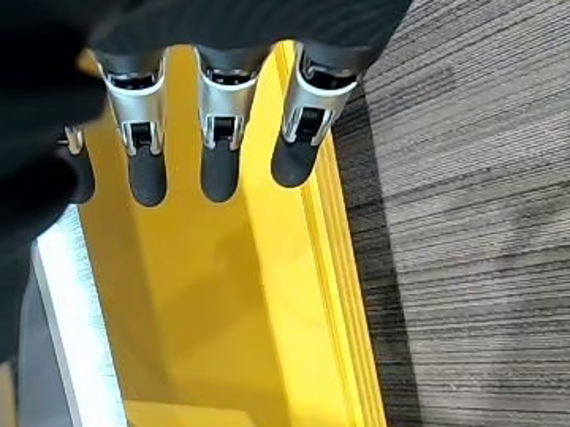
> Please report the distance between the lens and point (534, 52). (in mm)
554 mm
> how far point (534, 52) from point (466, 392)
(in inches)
14.3 in
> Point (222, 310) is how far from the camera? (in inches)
22.3 in
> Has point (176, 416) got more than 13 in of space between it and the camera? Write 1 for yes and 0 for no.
1
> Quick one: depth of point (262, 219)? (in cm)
51.3 cm
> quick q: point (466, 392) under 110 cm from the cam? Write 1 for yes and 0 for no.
1
